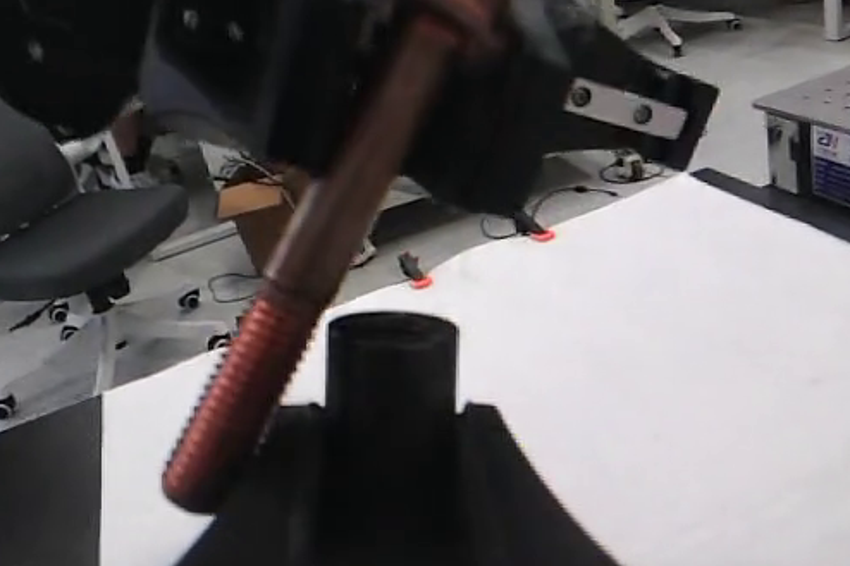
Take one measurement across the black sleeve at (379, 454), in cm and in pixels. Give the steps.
Physical size ≈ 1.7 cm
Edges: (327, 454), (455, 454)
Size in pixels = 455 - 327 = 128 px
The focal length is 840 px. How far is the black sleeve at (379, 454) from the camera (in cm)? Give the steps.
Depth = focal length × physical size / size in pixels = 840 × 1.7 / 128 = 11.2 cm
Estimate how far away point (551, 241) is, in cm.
78.1
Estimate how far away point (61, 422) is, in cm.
70.2
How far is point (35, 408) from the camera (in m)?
2.15
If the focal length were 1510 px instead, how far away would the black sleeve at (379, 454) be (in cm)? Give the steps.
Depth = focal length × physical size / size in pixels = 1510 × 1.7 / 128 = 20.1 cm
